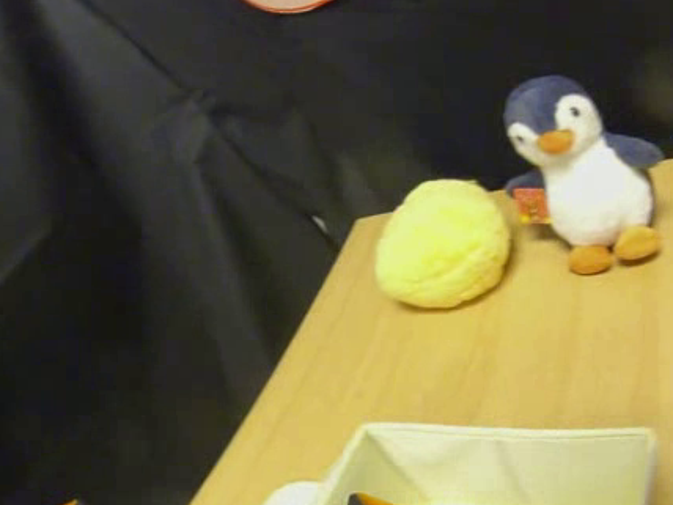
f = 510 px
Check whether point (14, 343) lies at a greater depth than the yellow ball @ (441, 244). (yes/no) Yes.
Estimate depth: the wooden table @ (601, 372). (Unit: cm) Estimated at 43.0 cm.
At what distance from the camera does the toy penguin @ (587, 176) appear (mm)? 494 mm.
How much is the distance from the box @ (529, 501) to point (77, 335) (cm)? Just about 82.7 cm.
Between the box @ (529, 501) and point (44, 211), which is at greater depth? point (44, 211)
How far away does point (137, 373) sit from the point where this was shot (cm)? That's 93.1 cm.
